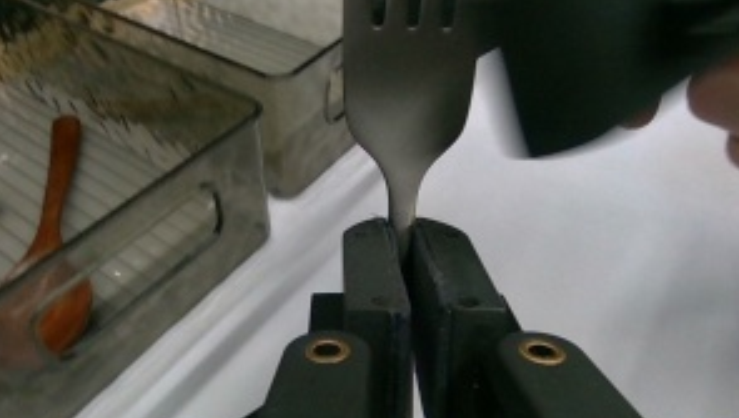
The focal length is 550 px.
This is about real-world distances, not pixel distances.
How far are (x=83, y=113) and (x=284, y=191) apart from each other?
0.460 feet

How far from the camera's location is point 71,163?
298 mm

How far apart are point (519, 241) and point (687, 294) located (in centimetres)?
8.3

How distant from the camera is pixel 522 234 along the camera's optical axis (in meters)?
0.29

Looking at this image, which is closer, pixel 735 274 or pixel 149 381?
pixel 149 381

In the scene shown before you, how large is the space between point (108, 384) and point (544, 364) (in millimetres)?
201

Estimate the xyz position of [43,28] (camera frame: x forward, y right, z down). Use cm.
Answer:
(29.7, -18.0, -9.9)

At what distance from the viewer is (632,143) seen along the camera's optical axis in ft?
1.14

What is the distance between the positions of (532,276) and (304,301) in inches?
4.41

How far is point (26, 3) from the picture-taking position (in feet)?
0.95

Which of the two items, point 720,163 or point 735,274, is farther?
point 720,163

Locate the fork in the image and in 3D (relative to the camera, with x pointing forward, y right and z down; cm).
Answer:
(412, 68), at (8.6, 0.7, -2.2)

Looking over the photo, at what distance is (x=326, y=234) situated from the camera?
11.05 inches

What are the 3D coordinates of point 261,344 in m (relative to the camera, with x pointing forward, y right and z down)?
(0.233, -0.047, 0.059)

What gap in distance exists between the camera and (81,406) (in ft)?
0.67

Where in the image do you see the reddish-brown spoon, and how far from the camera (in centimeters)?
[48,269], 16.3 centimeters

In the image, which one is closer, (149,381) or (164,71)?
(149,381)

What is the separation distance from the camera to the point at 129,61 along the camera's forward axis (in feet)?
0.87

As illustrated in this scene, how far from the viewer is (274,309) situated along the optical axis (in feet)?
0.81
